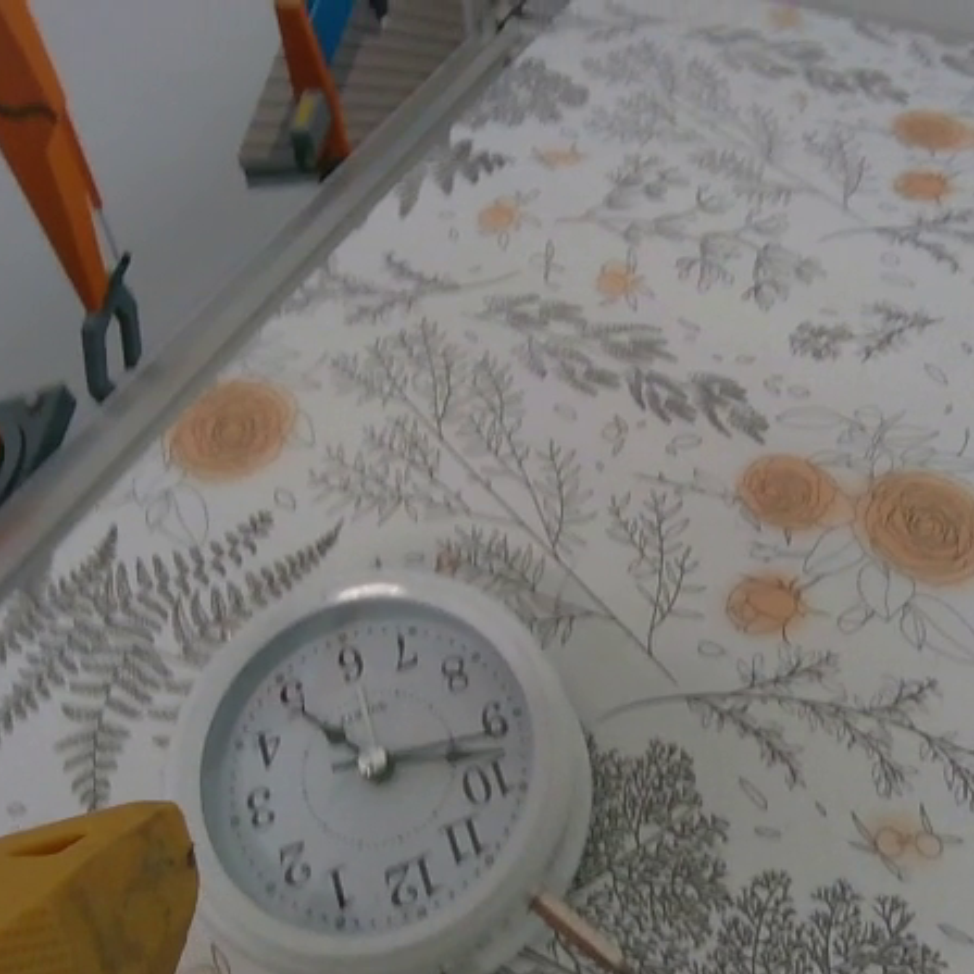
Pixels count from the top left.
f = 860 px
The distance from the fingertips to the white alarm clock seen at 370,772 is four inches.
